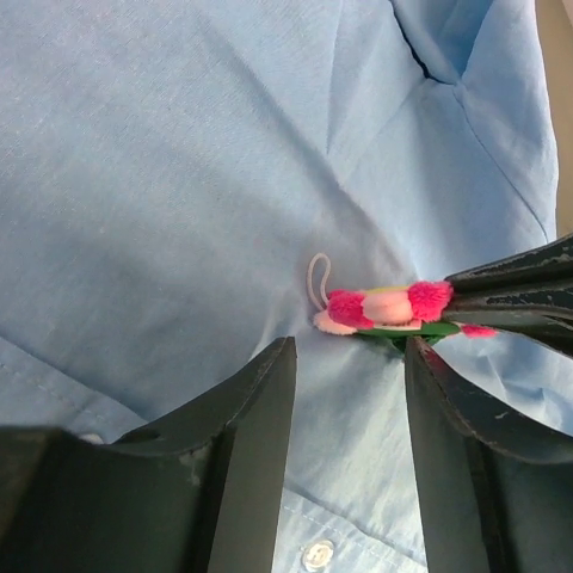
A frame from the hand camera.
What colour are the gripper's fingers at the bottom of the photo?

The gripper's fingers are black.

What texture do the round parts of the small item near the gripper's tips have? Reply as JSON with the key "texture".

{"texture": "fluffy"}

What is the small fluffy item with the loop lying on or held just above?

A shirt

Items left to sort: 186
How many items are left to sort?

186 items

How far forward of the tool tip is the spot at (386, 308), along the tool axis (cm)? Number only.

1.1

